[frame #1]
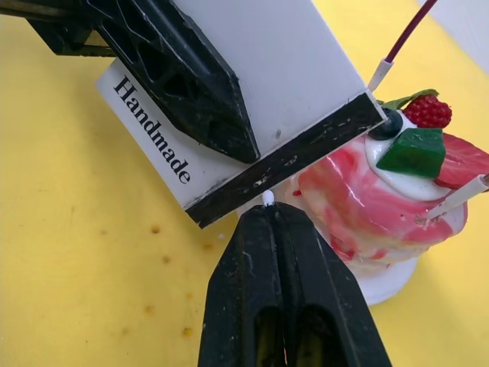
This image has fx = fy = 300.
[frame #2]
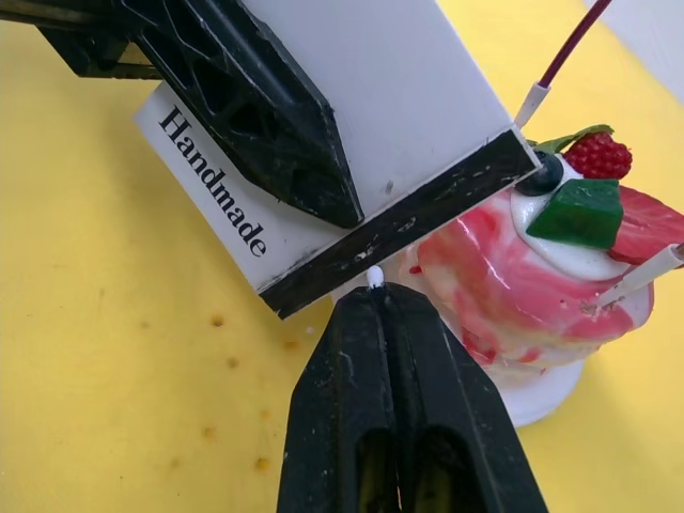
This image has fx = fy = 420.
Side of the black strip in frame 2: right.
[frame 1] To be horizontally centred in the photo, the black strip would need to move left.
